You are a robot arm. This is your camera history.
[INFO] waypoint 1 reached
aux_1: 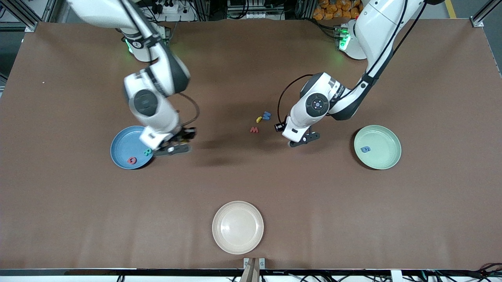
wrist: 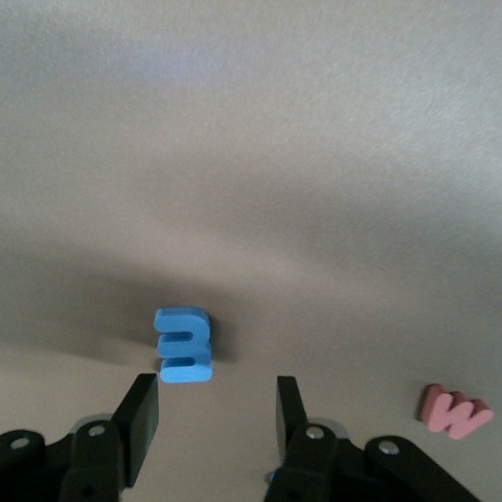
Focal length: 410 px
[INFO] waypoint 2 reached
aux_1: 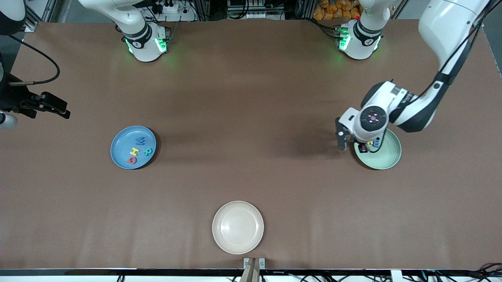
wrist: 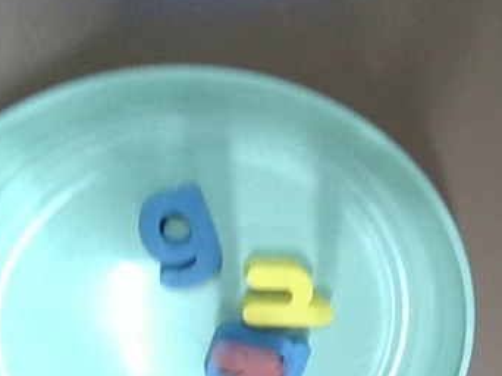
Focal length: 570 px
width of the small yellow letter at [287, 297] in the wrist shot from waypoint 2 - 2.8 centimetres
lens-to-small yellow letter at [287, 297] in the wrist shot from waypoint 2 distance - 21.1 centimetres
